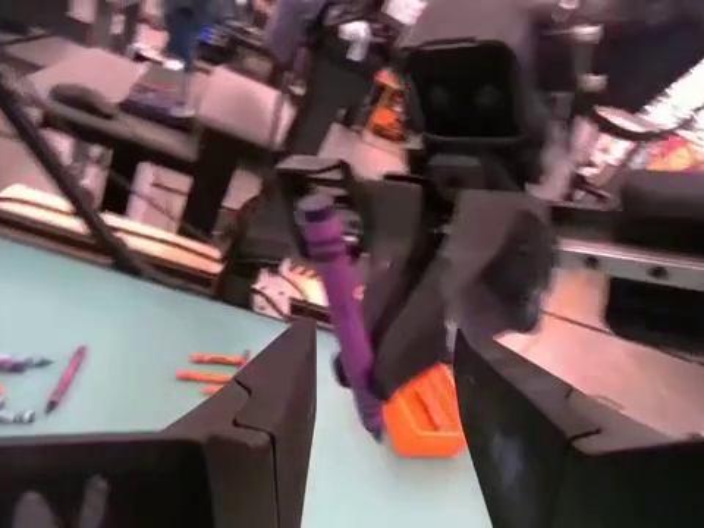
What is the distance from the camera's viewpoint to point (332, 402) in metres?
0.62

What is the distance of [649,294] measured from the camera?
0.18 m

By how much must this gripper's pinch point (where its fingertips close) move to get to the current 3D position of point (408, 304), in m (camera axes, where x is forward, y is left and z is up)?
(0.056, -0.010, 0.005)

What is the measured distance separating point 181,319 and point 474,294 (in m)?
0.53

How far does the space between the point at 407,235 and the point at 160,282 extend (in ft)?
1.76

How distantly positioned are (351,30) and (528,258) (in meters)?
0.39

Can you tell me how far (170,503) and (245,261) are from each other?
2.135 ft

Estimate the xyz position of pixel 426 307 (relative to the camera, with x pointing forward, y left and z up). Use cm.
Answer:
(16.2, -2.5, -1.5)

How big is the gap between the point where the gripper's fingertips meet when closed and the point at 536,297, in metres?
0.10

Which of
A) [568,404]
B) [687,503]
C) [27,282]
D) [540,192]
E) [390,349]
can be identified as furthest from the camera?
[27,282]

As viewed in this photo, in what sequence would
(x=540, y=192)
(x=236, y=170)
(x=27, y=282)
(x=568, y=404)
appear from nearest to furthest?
(x=568, y=404)
(x=540, y=192)
(x=27, y=282)
(x=236, y=170)

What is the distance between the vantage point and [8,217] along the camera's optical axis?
0.61 metres

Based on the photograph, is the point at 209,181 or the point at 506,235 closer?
the point at 506,235

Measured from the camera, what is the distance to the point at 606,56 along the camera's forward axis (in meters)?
0.21

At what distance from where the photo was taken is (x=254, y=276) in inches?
27.03

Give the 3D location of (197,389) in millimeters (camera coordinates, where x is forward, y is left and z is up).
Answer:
(537, 176, -142)

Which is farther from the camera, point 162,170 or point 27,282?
point 162,170

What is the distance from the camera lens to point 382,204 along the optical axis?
0.676ft

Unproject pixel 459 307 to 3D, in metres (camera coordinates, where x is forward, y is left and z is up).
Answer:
(0.167, -0.038, -0.015)

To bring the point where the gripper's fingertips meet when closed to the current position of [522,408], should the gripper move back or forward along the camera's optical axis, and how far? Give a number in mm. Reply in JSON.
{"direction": "back", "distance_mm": 37}

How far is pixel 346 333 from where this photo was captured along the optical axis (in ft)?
0.44

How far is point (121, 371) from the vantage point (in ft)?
1.68

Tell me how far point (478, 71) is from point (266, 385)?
14.7cm

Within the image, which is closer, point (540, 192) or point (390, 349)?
point (390, 349)

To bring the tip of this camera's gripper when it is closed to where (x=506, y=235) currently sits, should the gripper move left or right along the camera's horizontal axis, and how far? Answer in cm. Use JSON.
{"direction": "right", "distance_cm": 4.6}

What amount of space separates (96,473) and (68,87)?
1.12 m

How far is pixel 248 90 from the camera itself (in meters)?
1.30
